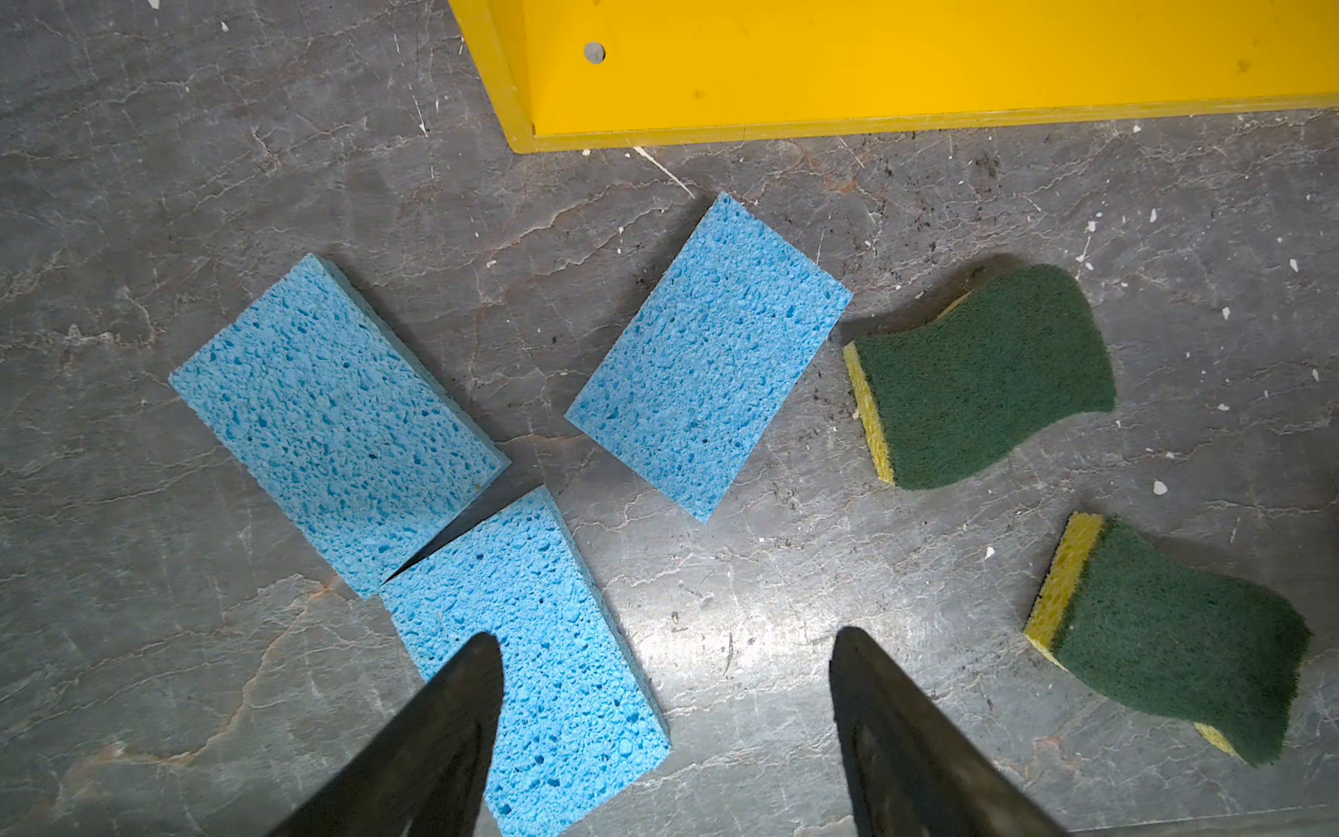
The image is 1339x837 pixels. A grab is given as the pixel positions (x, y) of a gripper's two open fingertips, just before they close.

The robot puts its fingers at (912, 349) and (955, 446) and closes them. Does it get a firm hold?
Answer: No

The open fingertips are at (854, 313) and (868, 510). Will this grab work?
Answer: No

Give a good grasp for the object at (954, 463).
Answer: [[926, 285], [1000, 468]]

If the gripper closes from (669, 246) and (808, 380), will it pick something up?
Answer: Yes

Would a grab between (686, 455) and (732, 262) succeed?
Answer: No

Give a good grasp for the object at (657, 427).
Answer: [[631, 298], [785, 418]]

